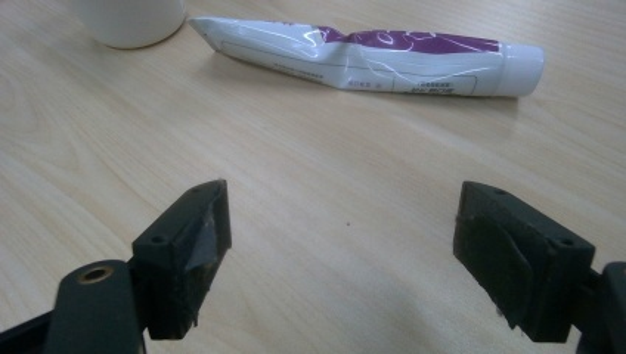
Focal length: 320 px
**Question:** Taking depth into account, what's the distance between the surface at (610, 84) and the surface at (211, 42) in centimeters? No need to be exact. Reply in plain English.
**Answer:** Roughly 25cm.

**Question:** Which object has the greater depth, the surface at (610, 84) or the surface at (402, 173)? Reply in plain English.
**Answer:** the surface at (610, 84)

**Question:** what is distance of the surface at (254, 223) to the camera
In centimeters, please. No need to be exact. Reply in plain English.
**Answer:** Depth: 15cm.

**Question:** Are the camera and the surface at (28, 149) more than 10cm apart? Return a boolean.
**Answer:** True

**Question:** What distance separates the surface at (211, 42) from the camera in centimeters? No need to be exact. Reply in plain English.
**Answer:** Maybe 20cm.

